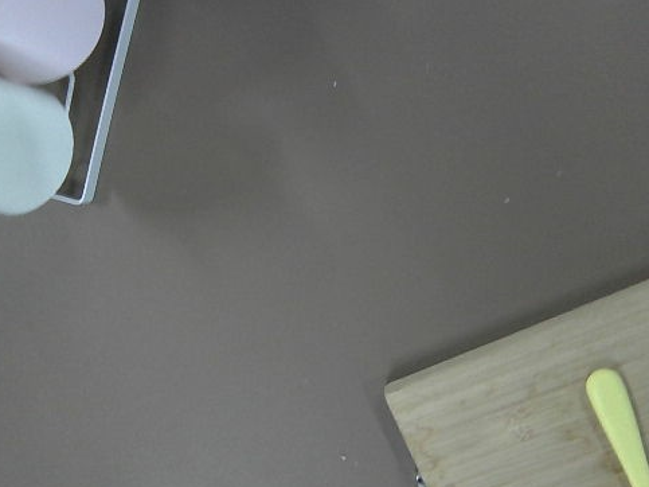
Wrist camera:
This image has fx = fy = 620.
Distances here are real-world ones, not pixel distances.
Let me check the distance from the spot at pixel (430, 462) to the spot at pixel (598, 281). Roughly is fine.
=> 16 cm.
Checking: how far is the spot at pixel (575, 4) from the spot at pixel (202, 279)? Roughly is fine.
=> 30 cm.
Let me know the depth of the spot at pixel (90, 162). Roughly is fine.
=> 42 cm.
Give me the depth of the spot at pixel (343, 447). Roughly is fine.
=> 43 cm.
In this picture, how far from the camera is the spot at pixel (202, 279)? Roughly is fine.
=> 43 cm.
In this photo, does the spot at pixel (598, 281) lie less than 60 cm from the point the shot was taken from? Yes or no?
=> Yes.
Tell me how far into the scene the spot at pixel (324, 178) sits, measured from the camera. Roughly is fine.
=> 41 cm.
